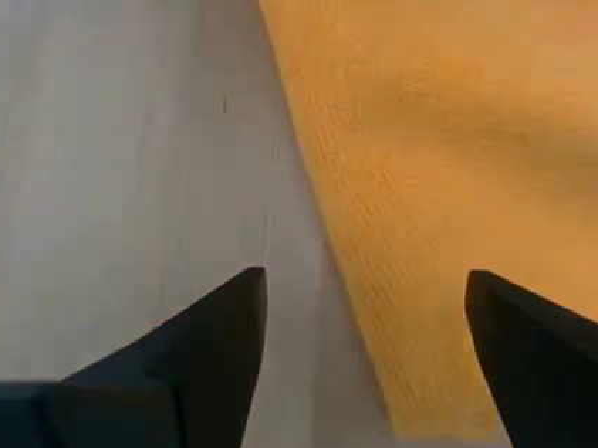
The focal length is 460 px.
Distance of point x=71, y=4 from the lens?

Approximately 16.6 centimeters

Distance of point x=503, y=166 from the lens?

Approximately 14.5 centimeters

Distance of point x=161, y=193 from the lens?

Approximately 15.1 centimeters

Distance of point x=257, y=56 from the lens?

Approximately 15.9 centimeters

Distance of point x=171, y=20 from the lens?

Approximately 16.3 centimeters

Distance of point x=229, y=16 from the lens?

Approximately 16.2 centimeters

